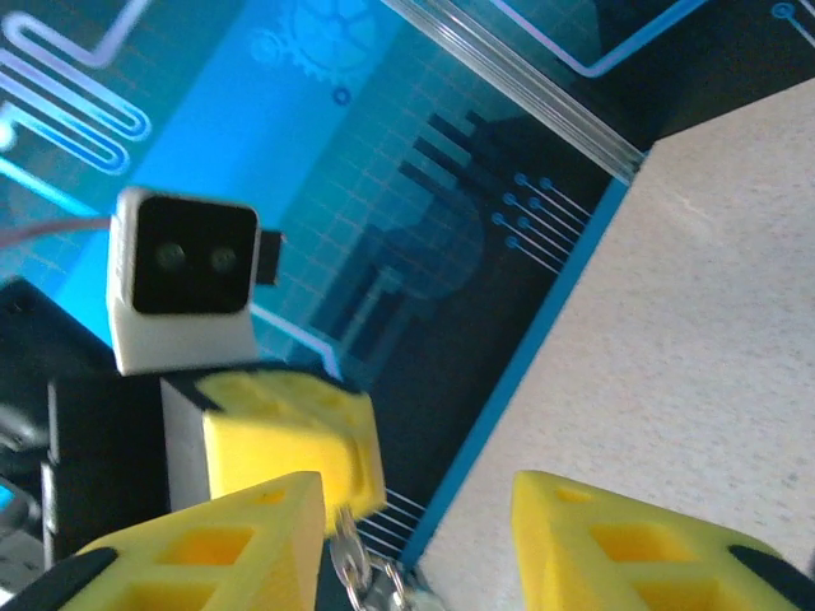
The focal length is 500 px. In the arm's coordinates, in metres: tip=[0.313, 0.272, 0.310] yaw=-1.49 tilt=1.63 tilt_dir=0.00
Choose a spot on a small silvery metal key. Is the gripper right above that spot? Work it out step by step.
Small silvery metal key: at (362, 570)
Spot straight below the gripper: below the image
Offset right in the image ≈ -0.042 m
Offset up in the image ≈ 0.019 m
Image right, in the arm's axes = (cos(yaw), sin(yaw)) = (cos(-1.49), sin(-1.49)) = (0.081, -0.997)
Image up, in the arm's axes = (-sin(yaw), cos(yaw)) = (0.997, 0.081)
Move = offset right × image right + offset up × image up = -0.042 × (0.081, -0.997) + 0.019 × (0.997, 0.081) = (0.016, 0.043) m
New position = tip + move = (0.313, 0.272) + (0.016, 0.043) = (0.329, 0.315) m
Distance to move = √(0.016² + 0.043²) = 0.046 m
Lined up (within 0.02 m)? 0.046 ≥ 0.02, so no
